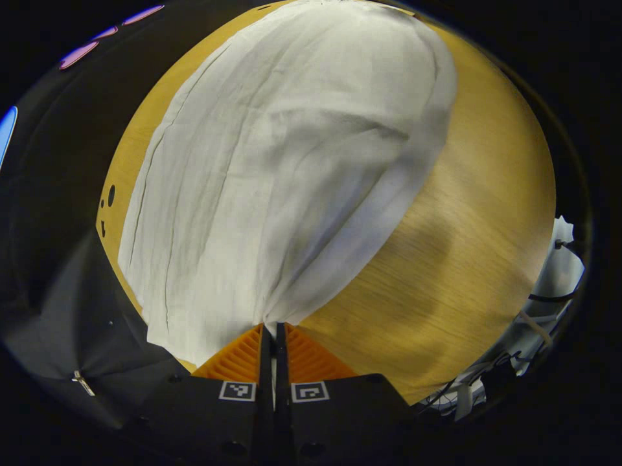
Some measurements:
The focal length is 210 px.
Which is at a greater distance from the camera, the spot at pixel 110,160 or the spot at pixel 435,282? spot at pixel 110,160
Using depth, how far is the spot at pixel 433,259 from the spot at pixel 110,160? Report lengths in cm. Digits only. 66.0
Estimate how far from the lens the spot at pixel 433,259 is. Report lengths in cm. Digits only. 10.4
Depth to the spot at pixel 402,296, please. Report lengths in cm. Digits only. 11.0
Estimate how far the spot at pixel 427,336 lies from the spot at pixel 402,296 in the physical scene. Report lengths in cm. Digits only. 4.0
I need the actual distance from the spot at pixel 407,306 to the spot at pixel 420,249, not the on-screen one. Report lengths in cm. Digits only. 3.9
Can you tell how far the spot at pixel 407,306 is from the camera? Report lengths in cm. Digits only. 10.8
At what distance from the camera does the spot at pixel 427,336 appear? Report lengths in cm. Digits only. 10.3
